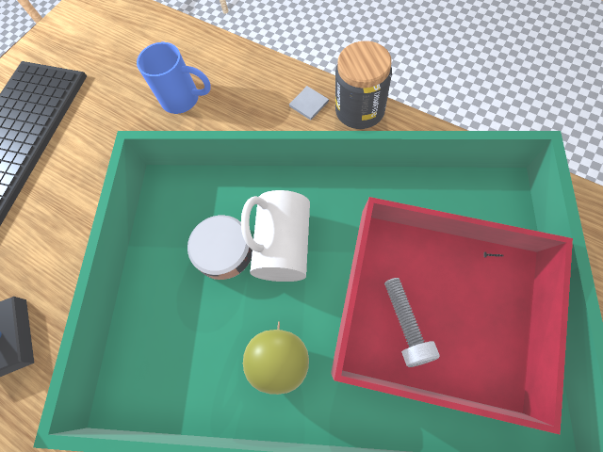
> How much further away from here is the point at 144,205 than the bin seen at 460,310?
Roughly 11.6 cm.
> Roughly how far is the point at 89,266 from the bin seen at 460,310 in the actual scene?
Roughly 46.0 cm.
> Tell me which of the tile seen at 309,103 and the can seen at 219,248 sits nearer to the lens.
The can.
> Estimate, in the real 3D scene, the distance from the tile seen at 309,103 to the mug seen at 172,82.
Roughly 21.3 cm.
> depth of the point at 453,347
Roughly 47.5 cm.
> From where the camera stands, is the mug seen at 172,82 or the point at 89,266 closer?
The point at 89,266.
> is the point at 597,283 closer than 90 cm to the camera
(yes/no)
Yes.
